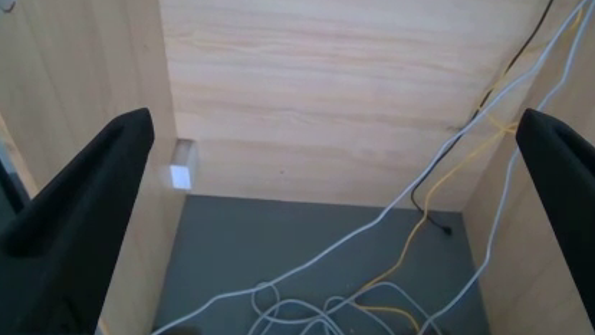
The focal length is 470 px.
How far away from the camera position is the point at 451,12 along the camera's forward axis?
34.60 inches

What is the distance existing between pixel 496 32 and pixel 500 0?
66 millimetres

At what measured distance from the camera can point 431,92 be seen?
101.8 centimetres

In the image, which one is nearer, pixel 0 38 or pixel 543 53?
pixel 0 38

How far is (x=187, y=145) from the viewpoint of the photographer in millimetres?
1103

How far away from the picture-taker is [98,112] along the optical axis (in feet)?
2.06

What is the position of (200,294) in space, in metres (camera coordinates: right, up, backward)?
(-0.219, -0.287, -1.113)

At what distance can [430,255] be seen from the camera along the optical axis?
1221 mm

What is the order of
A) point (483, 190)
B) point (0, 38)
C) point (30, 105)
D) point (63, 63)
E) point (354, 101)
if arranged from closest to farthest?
point (0, 38) → point (30, 105) → point (63, 63) → point (354, 101) → point (483, 190)

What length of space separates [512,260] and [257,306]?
1.860 ft

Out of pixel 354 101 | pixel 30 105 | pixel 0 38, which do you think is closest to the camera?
pixel 0 38

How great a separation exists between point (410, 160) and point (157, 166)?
1.928 ft

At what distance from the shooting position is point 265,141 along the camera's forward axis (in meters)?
1.12

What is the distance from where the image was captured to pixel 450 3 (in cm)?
86.7

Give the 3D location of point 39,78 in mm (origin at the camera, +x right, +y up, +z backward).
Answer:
(-250, 86, -469)

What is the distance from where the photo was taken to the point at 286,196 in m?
1.27

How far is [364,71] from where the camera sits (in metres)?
0.98

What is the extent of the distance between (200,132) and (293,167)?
0.793ft

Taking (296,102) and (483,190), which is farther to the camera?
(483,190)

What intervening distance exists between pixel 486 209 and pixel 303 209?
17.67 inches

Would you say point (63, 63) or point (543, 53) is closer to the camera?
point (63, 63)

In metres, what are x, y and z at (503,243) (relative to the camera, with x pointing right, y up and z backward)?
(0.459, -0.171, -1.082)

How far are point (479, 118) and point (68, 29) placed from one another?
843mm
